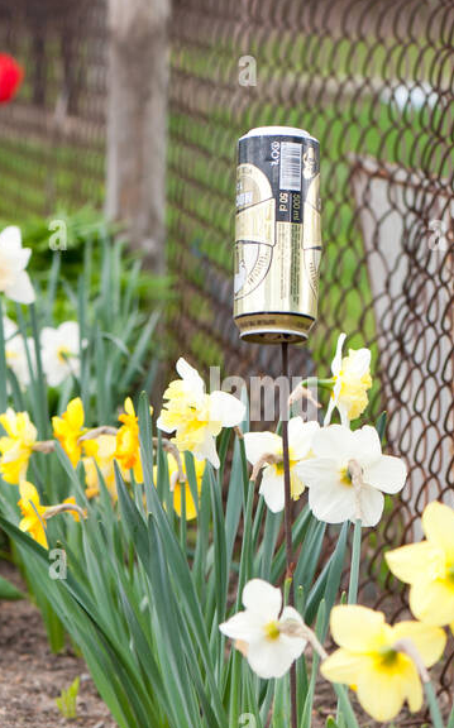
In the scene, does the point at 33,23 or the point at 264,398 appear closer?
the point at 264,398

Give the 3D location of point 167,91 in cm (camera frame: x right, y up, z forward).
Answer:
(-16, 74, 442)

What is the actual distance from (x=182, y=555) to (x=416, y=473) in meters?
0.97

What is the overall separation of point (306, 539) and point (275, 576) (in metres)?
0.09

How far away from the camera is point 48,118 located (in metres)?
5.44

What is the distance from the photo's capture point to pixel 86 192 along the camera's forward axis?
5179 millimetres

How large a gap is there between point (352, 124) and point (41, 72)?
96.9 inches

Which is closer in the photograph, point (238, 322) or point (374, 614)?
point (374, 614)

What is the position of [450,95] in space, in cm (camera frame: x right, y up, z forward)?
(41, 49, 293)

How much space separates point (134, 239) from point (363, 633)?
9.56ft

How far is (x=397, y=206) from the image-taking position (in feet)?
10.6

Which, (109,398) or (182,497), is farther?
(109,398)

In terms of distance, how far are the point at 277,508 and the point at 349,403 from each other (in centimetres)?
18

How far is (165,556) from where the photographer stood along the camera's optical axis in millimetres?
2255

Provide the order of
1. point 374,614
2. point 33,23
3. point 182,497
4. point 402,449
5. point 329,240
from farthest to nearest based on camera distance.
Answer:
point 33,23 → point 329,240 → point 402,449 → point 182,497 → point 374,614

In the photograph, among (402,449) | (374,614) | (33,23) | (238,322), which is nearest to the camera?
(374,614)

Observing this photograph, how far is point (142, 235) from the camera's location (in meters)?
4.41

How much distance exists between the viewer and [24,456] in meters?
2.64

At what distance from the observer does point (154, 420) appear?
372 cm

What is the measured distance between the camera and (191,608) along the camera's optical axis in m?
2.25

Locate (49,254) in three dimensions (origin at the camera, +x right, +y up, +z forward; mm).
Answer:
(-470, 289, 4267)

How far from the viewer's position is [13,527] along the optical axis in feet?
8.74

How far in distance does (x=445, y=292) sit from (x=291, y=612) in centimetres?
153
